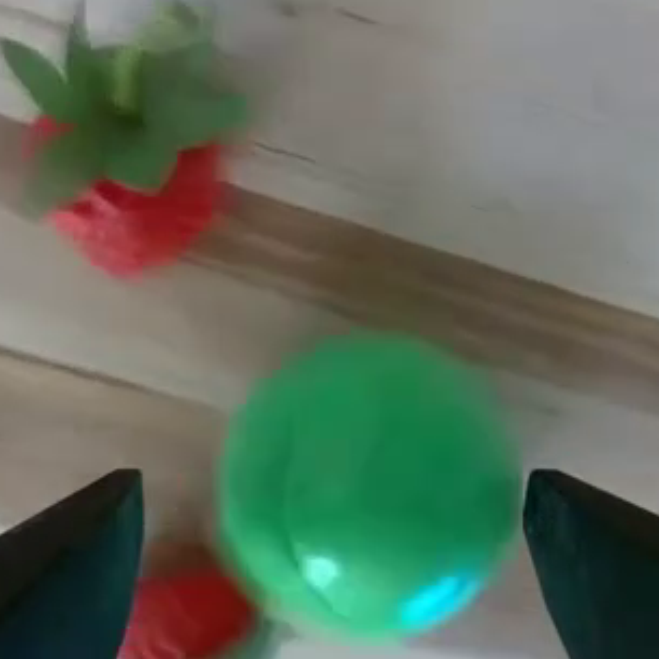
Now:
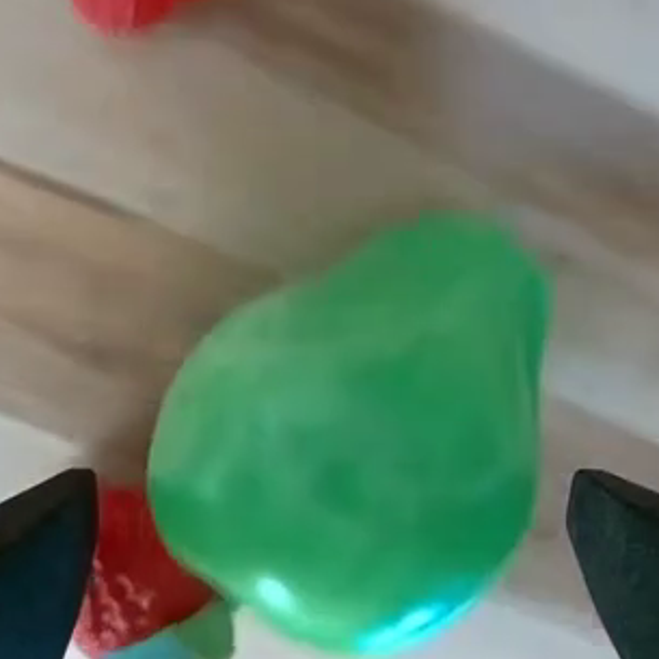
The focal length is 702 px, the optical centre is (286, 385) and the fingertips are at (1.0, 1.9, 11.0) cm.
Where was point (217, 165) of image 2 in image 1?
[210, 350]
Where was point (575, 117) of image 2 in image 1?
[482, 291]
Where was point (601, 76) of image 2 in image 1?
[496, 262]
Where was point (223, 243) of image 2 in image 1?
[220, 402]
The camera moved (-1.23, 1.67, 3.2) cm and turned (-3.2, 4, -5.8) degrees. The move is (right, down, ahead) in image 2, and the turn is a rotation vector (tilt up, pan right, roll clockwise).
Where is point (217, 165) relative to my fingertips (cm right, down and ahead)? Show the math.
Match in image 1: (210, 350)
Lens distortion: small
Without the rotation = (210, 350) rotated by (3.2, -4, 5.8) degrees = (166, 300)
Disparity in y = 300 - 165 = 135 px
Pixels from centre = 300 - 385 = -85 px
Depth = (focal length * move down - pixels from centre * move ahead) / disparity = (702 * 1.67 - (-85) * 3.2) / 135 = (1172.34 - (-272)) / 135 = 1444.34 / 135 = 10.7 cm
Right of the camera = (x - centre x) * depth / focal length = (217 - 286) * 10.7 / 702 = -1.1 cm
Down from the camera = (y - centre y) * depth / focal length = (165 - 385) * 10.7 / 702 = -3.4 cm
Offset = (right, down, depth) - fingertips = (-1.1, -3.4, 10.7) - (1.0, 1.9, 11.0) = (-2.1, -5.3, -0.3) cm
Is that point where the fingertips would close? no
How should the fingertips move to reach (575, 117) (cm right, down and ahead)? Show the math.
Match in image 1: (482, 291)
Lens distortion: small
Without the rotation = (482, 291) rotated by (3.2, -4, 5.8) degrees = (442, 271)
Disparity in y = 271 - 117 = 154 px
Pixels from centre = 271 - 385 = -114 px
Depth = (focal length * move down - pixels from centre * move ahead) / disparity = (702 * 1.67 - (-114) * 3.2) / 154 = (1172.34 - (-364.8)) / 154 = 1537.14 / 154 = 10.0 cm
Right of the camera = (x - centre x) * depth / focal length = (575 - 286) * 10.0 / 702 = 4.1 cm
Down from the camera = (y - centre y) * depth / focal length = (117 - 385) * 10.0 / 702 = -3.8 cm
Offset = (right, down, depth) - fingertips = (4.1, -3.8, 10.0) - (1.0, 1.9, 11.0) = (3.1, -5.7, -1.0) cm
Is that point where the fingertips would close? no
